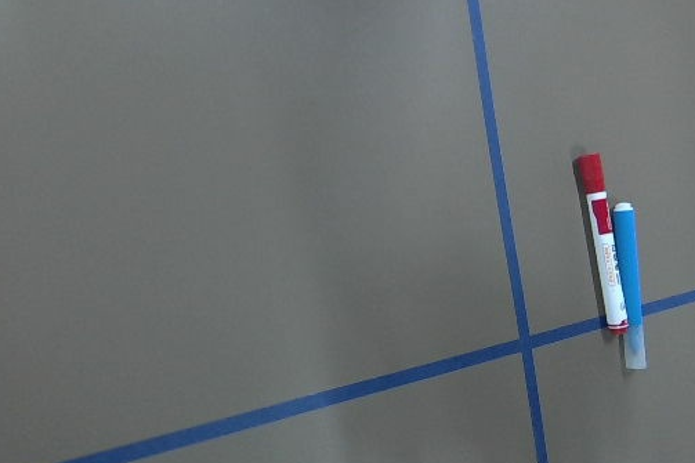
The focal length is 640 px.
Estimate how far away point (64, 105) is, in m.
0.357
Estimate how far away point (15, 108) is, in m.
0.347
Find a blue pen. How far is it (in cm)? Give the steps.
Location: (625, 214)
Opposite edges: (623, 203), (636, 368)
Size in the image = sqrt((636 - 623)**2 + (368 - 203)**2) = 166 px
Actual size ~ 13.3 cm
Depth = focal length * actual size / size in the image = 640 * 13.3 / 166 = 51.3 cm
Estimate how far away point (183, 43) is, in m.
0.385
